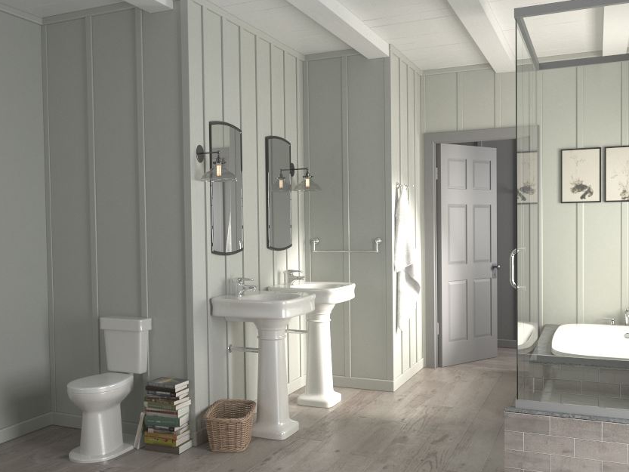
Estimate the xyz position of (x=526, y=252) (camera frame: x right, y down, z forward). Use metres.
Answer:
(1.01, 0.08, 3.23)

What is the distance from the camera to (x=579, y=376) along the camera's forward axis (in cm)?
315

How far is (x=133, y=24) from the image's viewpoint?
165 inches

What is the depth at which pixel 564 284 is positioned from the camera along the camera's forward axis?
317 cm

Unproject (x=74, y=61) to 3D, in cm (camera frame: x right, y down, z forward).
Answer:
(-159, -116, 437)

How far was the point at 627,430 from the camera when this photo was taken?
3.04m

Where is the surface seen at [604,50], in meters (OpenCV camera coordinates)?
(1.30, -0.83, 3.09)

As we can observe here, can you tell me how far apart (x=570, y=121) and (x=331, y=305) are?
2.37 meters

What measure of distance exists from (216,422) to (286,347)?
1453 millimetres

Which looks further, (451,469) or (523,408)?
(451,469)

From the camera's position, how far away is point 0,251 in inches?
162

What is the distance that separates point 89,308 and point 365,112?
265 centimetres

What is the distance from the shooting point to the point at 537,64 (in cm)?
320

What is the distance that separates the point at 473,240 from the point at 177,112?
3573mm

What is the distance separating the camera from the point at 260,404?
4.27 meters

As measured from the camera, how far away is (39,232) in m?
4.43

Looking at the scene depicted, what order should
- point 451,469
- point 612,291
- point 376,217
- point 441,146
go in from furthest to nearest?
point 441,146, point 376,217, point 451,469, point 612,291

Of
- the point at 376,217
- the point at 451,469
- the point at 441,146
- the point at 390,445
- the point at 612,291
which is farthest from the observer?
the point at 441,146

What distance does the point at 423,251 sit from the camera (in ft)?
20.8

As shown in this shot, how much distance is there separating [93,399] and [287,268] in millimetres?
1992

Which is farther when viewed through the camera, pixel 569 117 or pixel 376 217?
pixel 376 217

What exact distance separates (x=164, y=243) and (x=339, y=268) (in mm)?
1852

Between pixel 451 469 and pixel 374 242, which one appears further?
pixel 374 242
